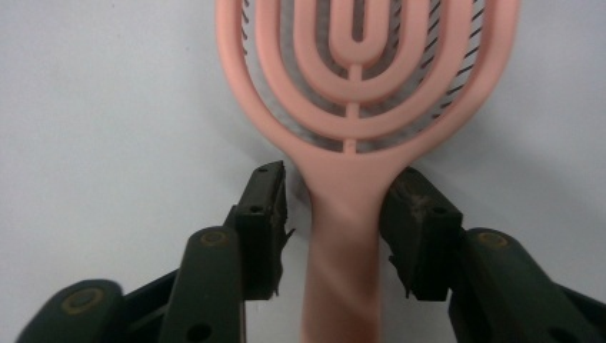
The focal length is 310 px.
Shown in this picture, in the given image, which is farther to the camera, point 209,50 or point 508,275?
point 209,50

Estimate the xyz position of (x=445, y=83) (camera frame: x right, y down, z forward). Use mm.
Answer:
(32, -20, 70)

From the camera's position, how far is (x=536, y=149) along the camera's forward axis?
107 millimetres

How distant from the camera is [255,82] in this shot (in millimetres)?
111

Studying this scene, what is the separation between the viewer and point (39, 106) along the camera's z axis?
117 mm

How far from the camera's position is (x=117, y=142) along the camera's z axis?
0.116 metres

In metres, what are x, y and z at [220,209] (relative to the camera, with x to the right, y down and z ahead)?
(-0.030, 0.014, 0.115)

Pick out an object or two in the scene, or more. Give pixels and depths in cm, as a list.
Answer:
- pink hairbrush [360,107]: 7.9 cm

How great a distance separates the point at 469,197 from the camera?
0.359 feet

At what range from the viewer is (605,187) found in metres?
0.106

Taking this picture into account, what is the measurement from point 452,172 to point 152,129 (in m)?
0.110

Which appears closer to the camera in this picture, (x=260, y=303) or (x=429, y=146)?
(x=429, y=146)

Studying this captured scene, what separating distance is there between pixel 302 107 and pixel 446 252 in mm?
46

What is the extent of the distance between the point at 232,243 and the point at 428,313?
8.5 centimetres

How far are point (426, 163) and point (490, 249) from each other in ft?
0.165

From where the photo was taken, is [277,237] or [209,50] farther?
[209,50]

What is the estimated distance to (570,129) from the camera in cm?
10.6

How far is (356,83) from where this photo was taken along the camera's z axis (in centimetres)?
7.2
